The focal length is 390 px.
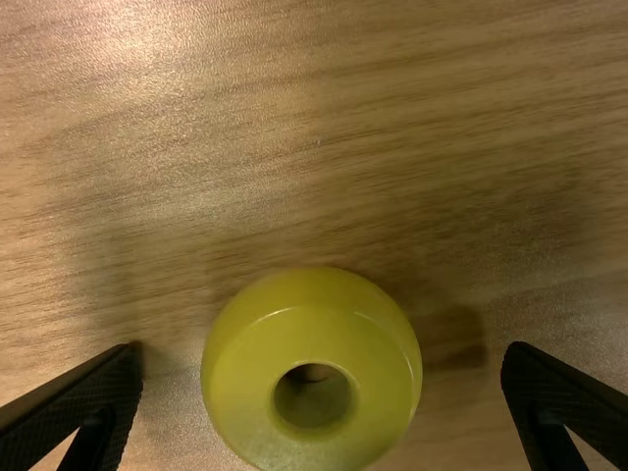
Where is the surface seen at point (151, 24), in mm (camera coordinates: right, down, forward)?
(-33, -42, 76)

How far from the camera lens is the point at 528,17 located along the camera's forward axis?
0.08 m

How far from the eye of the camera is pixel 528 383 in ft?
0.24

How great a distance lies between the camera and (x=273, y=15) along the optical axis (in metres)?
0.08

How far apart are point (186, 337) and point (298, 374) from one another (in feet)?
0.10

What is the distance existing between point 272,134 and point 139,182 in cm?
3.1

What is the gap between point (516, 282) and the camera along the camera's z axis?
94mm

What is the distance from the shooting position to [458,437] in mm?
106

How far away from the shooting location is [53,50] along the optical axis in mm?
77

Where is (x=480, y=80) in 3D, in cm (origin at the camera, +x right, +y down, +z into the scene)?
(3.5, -3.3, 8.1)

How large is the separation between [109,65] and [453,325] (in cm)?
9.8

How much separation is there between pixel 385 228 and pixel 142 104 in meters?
0.06

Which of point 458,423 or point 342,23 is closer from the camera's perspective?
point 342,23

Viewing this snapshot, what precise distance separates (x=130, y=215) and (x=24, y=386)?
2.13 inches

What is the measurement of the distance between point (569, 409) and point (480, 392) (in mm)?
42

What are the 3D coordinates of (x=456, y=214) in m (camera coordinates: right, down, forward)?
(0.032, -0.004, 0.089)

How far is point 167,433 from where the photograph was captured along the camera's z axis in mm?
101

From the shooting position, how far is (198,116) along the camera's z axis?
0.265ft

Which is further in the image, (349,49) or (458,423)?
(458,423)

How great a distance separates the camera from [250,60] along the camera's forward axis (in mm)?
78
